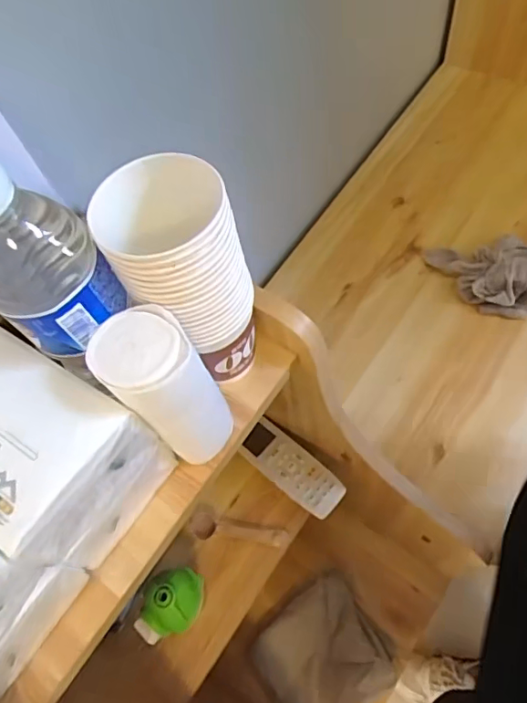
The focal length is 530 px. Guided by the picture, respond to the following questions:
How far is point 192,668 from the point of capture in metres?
0.538

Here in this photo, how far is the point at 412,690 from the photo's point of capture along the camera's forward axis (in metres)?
1.146

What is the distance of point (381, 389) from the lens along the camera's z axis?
2.390 feet

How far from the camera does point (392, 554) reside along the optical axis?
786 millimetres

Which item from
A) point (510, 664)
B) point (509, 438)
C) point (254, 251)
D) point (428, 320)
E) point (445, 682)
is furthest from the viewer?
point (445, 682)

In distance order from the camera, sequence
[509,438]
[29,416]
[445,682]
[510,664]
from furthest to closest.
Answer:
[445,682] > [509,438] > [510,664] > [29,416]

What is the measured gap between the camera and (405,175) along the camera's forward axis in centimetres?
93.6

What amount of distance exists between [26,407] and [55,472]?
4.0cm

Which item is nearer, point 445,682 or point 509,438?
point 509,438

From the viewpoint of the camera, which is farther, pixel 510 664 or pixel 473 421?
pixel 473 421

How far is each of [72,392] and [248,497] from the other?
38.0 cm

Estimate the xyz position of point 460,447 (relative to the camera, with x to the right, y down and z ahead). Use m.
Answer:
(0.259, 0.126, 0.693)

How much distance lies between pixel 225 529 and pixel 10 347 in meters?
0.352

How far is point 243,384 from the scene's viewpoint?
0.405m

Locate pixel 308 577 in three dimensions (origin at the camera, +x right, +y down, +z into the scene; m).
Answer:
(0.068, 0.339, 0.795)

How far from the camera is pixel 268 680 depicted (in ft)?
2.499

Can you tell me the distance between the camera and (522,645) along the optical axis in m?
0.445

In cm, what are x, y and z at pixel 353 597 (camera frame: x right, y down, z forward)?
(13.1, 35.8, 77.0)

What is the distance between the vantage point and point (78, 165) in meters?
0.829

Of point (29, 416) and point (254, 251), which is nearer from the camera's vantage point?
point (29, 416)

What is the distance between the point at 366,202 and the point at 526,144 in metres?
0.307

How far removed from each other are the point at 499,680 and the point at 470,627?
0.859 metres

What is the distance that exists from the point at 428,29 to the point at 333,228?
37.4 cm
